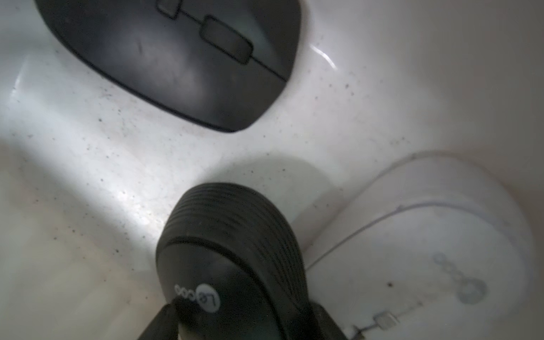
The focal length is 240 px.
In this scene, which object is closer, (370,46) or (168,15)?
(168,15)

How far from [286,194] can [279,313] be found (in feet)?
0.147

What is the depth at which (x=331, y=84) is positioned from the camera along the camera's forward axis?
97 millimetres

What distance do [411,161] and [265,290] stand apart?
0.074 metres

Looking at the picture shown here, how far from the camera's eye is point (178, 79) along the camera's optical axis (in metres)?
0.076

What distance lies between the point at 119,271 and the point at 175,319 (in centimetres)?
5.1

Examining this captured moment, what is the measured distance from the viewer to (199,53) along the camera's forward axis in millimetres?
75

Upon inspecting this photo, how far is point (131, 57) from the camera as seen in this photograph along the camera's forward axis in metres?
0.075

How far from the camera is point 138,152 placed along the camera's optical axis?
0.330 ft

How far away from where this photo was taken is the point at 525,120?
0.102m

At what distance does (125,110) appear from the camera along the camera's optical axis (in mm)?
97

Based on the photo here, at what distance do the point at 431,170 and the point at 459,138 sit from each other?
17 millimetres

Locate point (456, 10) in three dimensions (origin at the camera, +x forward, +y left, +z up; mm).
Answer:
(96, -64, 52)

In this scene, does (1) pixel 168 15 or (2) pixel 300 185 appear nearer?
(1) pixel 168 15

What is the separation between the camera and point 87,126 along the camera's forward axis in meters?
0.098

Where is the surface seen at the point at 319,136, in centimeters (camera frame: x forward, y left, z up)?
(10.1, -1.8, 1.2)

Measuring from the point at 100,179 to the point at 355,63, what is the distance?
4.67 inches

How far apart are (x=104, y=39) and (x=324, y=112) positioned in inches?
3.18

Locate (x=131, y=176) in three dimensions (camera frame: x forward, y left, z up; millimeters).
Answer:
(103, 65, -3)

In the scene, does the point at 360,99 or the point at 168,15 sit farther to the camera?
the point at 360,99

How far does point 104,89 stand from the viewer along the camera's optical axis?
0.314 ft
